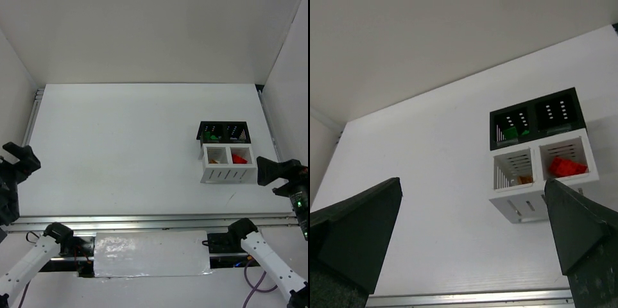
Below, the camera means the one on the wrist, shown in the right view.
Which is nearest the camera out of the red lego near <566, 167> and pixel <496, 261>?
The red lego near <566, 167>.
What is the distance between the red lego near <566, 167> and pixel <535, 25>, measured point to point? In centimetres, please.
About 52.0 centimetres.
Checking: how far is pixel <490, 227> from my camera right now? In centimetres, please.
About 56.1 centimetres.
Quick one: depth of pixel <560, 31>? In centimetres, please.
About 75.9 centimetres.
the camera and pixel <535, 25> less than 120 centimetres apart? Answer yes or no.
Yes.
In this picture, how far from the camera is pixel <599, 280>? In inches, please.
About 3.1 inches.
